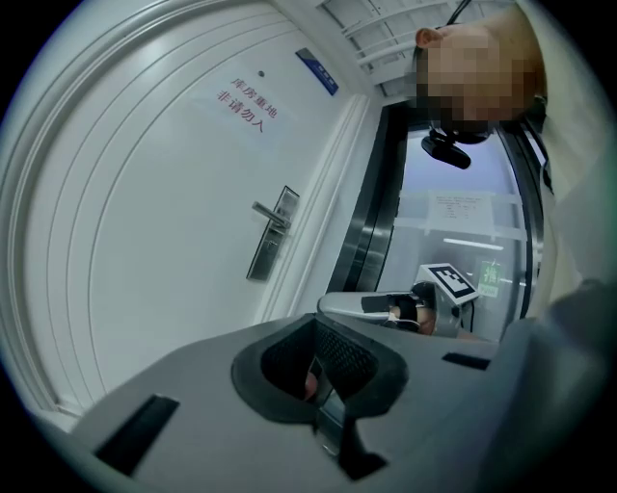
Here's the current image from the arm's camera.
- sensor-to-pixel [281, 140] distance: 44.1 cm
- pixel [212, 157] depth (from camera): 31.6 cm
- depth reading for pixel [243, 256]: 42.4 cm
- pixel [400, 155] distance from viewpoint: 80.6 cm
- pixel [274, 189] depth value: 45.9 cm
